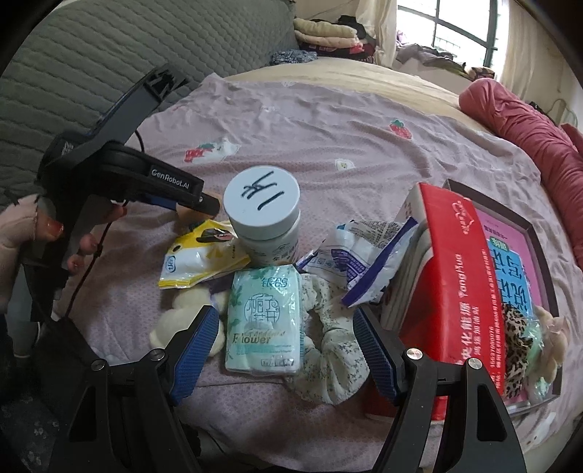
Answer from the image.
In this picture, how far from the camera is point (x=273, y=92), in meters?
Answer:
0.505
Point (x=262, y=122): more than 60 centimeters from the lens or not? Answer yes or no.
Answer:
no
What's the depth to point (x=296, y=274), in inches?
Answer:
6.4
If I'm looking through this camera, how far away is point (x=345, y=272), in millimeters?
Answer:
183
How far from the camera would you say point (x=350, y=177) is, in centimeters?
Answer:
29.3
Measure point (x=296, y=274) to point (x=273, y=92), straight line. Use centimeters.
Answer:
56.4
